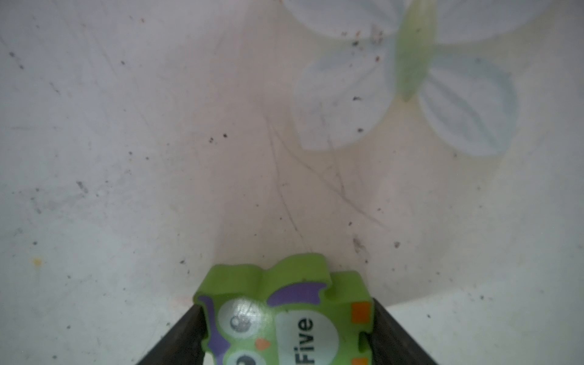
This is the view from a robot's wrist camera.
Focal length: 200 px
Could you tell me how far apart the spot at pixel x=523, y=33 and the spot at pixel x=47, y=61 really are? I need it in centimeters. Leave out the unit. 17.6
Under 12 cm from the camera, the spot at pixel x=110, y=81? yes
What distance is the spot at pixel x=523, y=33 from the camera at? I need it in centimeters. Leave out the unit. 7.2
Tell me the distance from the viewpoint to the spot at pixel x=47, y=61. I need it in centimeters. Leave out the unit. 7.9
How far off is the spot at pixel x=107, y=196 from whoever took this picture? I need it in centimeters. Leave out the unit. 9.1
